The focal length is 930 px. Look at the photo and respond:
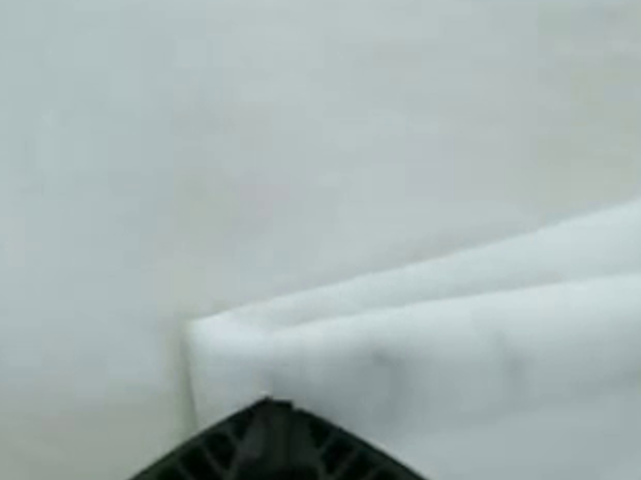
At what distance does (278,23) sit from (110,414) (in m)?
0.057

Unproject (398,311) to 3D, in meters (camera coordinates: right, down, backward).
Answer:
(0.011, 0.010, -0.129)

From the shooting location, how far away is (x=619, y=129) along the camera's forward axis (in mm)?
127

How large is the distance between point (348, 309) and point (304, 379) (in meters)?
0.011

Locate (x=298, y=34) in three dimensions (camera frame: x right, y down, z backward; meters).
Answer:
(-0.003, -0.027, -0.126)

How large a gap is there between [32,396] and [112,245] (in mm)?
23

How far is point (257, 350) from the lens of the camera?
0.127 m

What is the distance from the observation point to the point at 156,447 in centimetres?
12.7

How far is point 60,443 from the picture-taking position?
12.7 cm

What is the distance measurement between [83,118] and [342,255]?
0.039 meters

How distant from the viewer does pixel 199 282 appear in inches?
5.00

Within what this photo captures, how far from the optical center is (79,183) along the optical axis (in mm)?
126

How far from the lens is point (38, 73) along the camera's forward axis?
126 millimetres

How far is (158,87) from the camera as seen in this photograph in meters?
0.126

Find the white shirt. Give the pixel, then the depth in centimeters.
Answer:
[608,323], 13.0 centimeters
